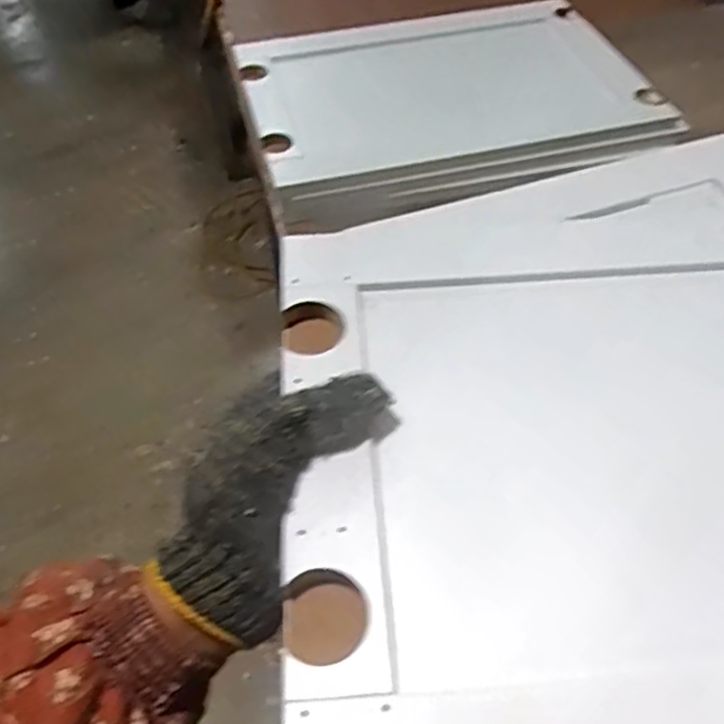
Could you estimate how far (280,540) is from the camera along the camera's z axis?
26.2 centimetres

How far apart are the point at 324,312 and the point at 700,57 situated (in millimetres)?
732

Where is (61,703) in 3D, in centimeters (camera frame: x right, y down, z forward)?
(-11.3, 12.9, 25.4)

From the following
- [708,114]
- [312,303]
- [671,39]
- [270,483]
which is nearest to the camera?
[270,483]

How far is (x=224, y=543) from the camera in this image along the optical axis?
0.840ft

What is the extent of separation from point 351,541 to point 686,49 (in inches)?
33.52

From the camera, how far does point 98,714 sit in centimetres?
26.1

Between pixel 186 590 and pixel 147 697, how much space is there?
4.9cm

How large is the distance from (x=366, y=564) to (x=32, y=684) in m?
0.135

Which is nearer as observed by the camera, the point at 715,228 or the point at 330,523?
the point at 330,523

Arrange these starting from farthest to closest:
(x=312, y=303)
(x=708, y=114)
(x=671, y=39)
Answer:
(x=671, y=39), (x=708, y=114), (x=312, y=303)

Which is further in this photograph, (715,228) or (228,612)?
(715,228)

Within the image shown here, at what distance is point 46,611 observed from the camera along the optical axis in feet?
0.896

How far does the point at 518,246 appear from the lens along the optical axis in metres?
0.386

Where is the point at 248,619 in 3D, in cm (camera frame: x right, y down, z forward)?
(-4.5, 10.2, 26.7)

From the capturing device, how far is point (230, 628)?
26.6 cm

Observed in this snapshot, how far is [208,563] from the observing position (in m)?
0.258

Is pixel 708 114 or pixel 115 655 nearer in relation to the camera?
pixel 115 655

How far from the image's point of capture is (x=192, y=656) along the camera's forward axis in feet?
0.893

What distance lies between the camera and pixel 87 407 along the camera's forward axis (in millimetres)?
1678

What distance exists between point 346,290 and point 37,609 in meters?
0.198

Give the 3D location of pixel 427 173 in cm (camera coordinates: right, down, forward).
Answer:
(6.2, -17.8, 63.8)

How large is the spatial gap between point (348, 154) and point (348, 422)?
1.577ft
